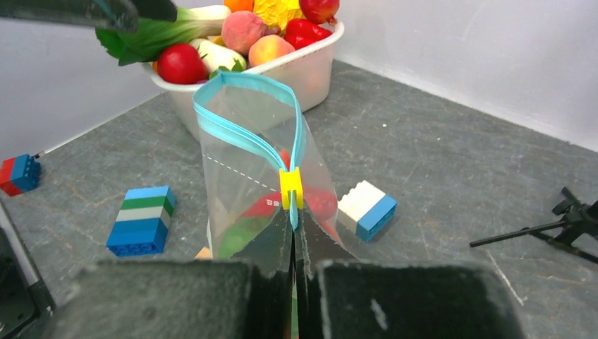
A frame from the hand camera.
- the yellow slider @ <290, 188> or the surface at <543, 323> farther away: the surface at <543, 323>
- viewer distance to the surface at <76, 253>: 42.8 cm
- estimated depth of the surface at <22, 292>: 38.4 cm
